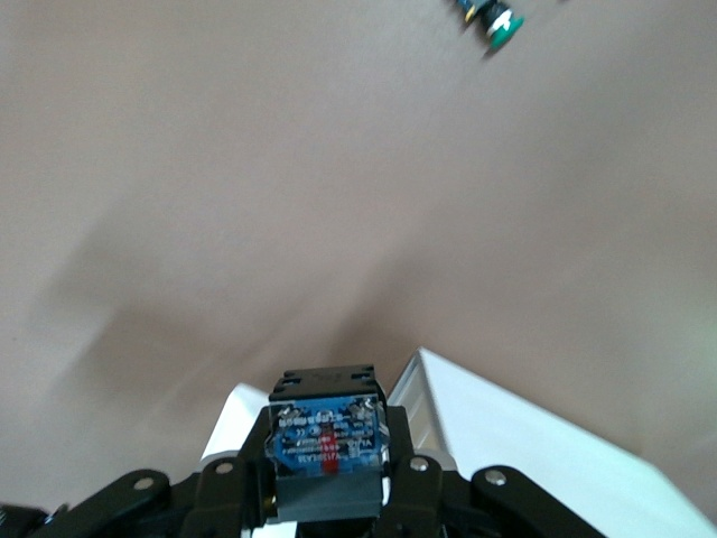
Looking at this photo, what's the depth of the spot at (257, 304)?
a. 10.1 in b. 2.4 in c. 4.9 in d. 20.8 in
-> d.
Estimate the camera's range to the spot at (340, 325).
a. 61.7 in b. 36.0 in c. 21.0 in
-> c.
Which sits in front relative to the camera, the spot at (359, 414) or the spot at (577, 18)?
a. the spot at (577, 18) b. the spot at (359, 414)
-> b.
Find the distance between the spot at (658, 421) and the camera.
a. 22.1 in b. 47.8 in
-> a.
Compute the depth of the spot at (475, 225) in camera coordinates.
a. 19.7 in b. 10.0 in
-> a.
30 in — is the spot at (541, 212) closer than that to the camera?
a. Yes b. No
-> a.
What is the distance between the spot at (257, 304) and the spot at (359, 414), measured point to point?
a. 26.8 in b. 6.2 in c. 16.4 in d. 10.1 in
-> c.
